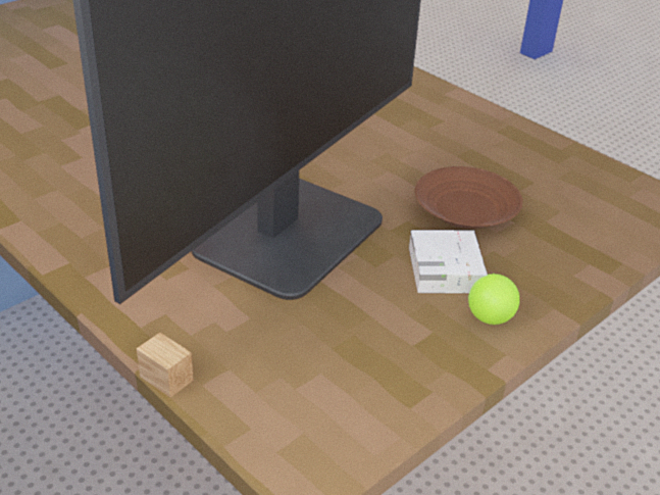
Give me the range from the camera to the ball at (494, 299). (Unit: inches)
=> 38.4 in
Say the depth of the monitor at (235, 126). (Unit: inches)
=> 36.4 in
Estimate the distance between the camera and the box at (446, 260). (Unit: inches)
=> 41.5 in
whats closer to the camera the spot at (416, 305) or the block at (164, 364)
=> the block at (164, 364)
